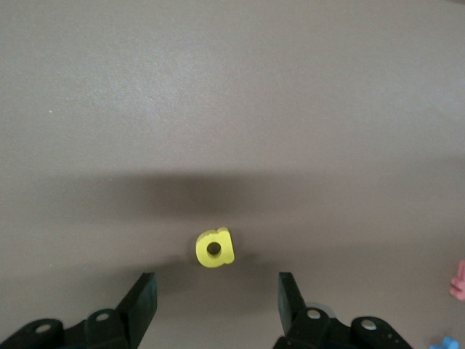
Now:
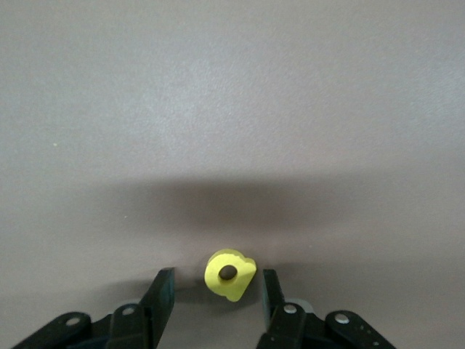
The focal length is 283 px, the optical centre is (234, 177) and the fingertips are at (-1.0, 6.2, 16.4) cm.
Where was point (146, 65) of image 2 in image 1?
[138, 53]
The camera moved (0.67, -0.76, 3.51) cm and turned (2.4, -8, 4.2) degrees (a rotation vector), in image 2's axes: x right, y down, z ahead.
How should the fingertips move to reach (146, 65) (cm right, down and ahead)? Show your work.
In image 1: (138, 53)
Lens distortion: small
With the camera's turn undone = (138, 53) rotated by (-2.4, 8, -4.2) degrees = (174, 77)
Shift in x = 174 - 146 = 28 px
Pixels from centre = 174 - 234 = -60 px
Depth = (focal length * move right - pixels from centre * move ahead) / shift = (283 * 0.67 - (-60) * 3.51) / 28 = (189.61 - (-210.6)) / 28 = 400.21 / 28 = 14.3 cm
Right of the camera = (x - centre x) * depth / focal length = (146 - 234) * 14.3 / 283 = -4.4 cm
Down from the camera = (y - centre y) * depth / focal length = (65 - 177) * 14.3 / 283 = -5.7 cm
Offset = (right, down, depth) - fingertips = (-4.4, -5.7, 14.3) - (-1.0, 6.2, 16.4) = (-3.4, -11.9, -2.1) cm
Between the fingers? no
